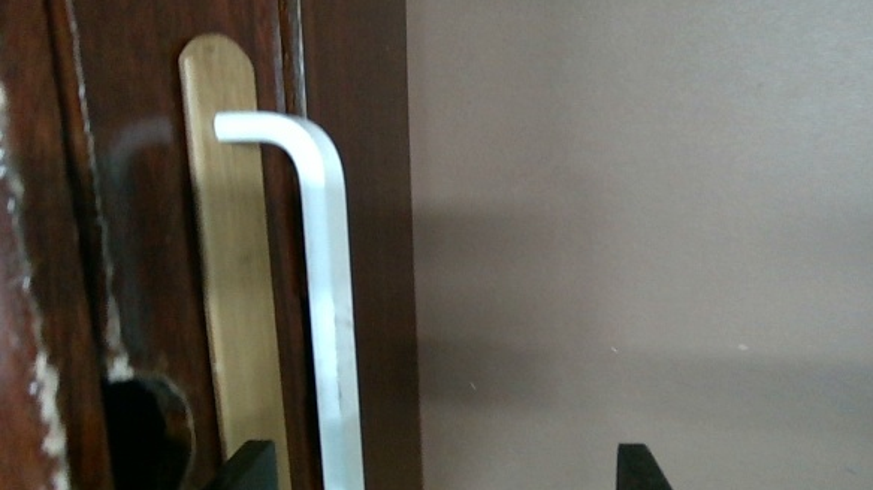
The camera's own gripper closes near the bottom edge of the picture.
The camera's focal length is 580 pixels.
From the jaws, how far left or right is the light-wood strip located at (232, 326) (mm)? 59 millimeters to the left
What's the distance between the gripper's fingertips and the handle located at (331, 357) (mm)? about 47 millimeters
How much should the hand move up or down, in its own frame, to line up with the light-wood strip located at (232, 326) (mm)? 43 millimeters up
